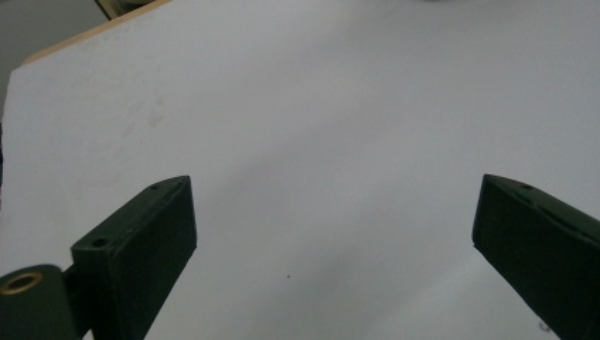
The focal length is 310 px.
The nearer to the camera, of the point at x=362, y=149 and the point at x=440, y=223, is the point at x=440, y=223.
The depth of the point at x=425, y=126 is 19.5 centimeters.
The point at x=355, y=228 sits 16.6 centimeters from the camera.
The distance between the lens and the point at x=353, y=150 is 19.4 centimeters.
Compared with the point at x=362, y=138, the point at x=157, y=31 is farther from the lens by 11.8 centimeters.
distance from the point at x=362, y=149 to the point at x=355, y=228 is roughly 5.3 centimeters
